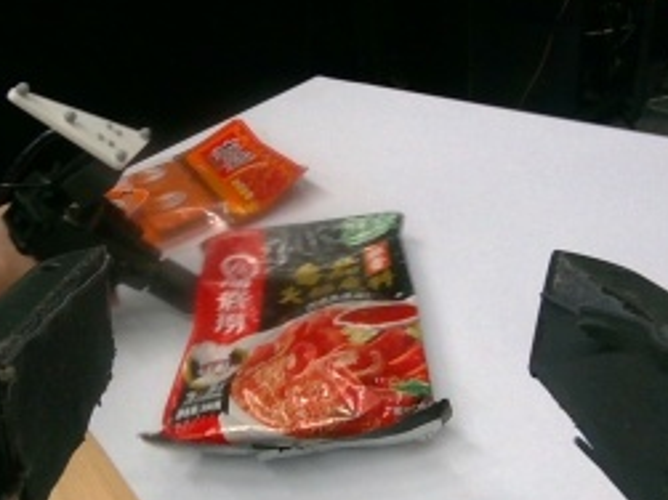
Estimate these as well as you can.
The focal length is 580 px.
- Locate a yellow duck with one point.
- Not in view.
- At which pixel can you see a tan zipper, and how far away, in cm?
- No tan zipper in this image.
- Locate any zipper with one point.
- No zipper in view.
